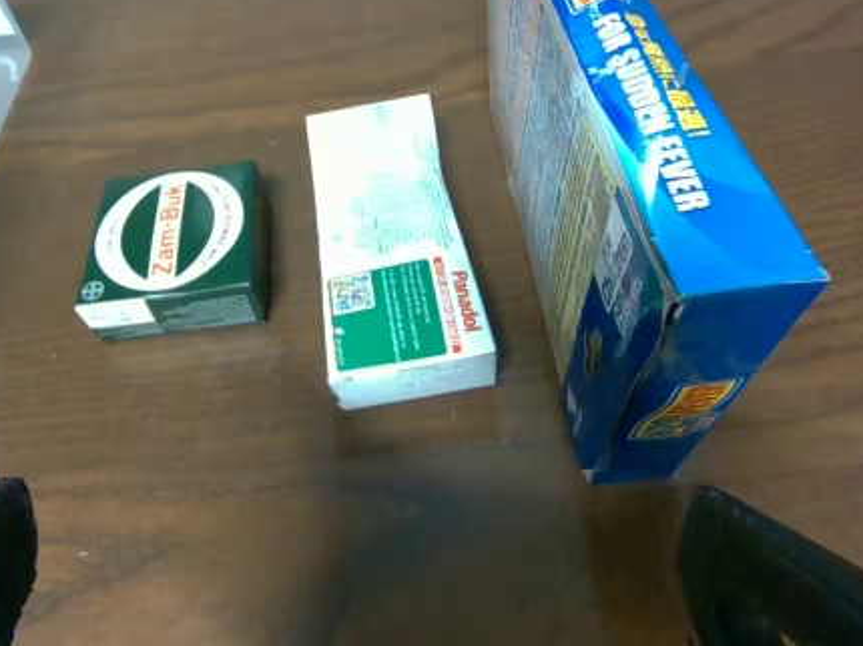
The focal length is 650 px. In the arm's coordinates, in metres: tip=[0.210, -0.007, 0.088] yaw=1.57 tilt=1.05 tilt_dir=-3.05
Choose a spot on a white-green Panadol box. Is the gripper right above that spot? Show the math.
White-green Panadol box: at (408, 328)
Where the gripper would land: (410, 639)
Offset right in the picture ≈ 0.005 m
Offset up in the picture ≈ 0.083 m
Picture right, in the arm's axes = (cos(yaw), sin(yaw)) = (cos(1.57), sin(1.57)) = (0.001, 1.000)
Picture up, in the arm's axes = (-sin(yaw), cos(yaw)) = (-1.000, 0.001)
Move = offset right * picture right + offset up * picture up = 0.005 * (0.001, 1.000) + 0.083 * (-1.000, 0.001) = (-0.083, 0.005) m
Goal = tip + move = (0.210, -0.007) + (-0.083, 0.005) = (0.127, -0.002) m
Distance to move = sqrt((-0.083)^2 + 0.005^2) = 0.083 m
Lined up (within 0.02 m)? 0.083 >= 0.02, so no
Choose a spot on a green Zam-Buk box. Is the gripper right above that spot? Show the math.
Green Zam-Buk box: at (175, 267)
Where the gripper would land: (410, 639)
Offset right in the picture ≈ -0.075 m
Offset up in the picture ≈ 0.113 m
Picture right, in the arm's axes = (cos(yaw), sin(yaw)) = (cos(1.57), sin(1.57)) = (0.001, 1.000)
Picture up, in the arm's axes = (-sin(yaw), cos(yaw)) = (-1.000, 0.001)
Move = offset right * picture right + offset up * picture up = -0.075 * (0.001, 1.000) + 0.113 * (-1.000, 0.001) = (-0.113, -0.075) m
Goal = tip + move = (0.210, -0.007) + (-0.113, -0.075) = (0.097, -0.082) m
Distance to move = sqrt((-0.113)^2 + (-0.075)^2) = 0.136 m
Lined up (within 0.02 m)? 0.136 >= 0.02, so no
